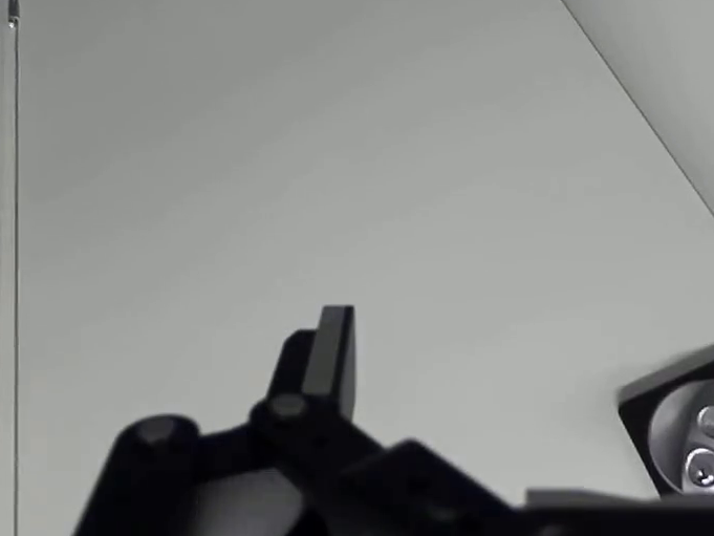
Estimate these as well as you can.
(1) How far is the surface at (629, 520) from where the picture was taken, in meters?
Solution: ~0.084 m
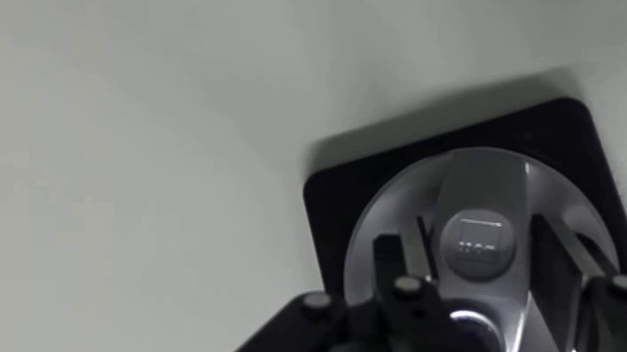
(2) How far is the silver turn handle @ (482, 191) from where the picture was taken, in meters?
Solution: ~0.153 m
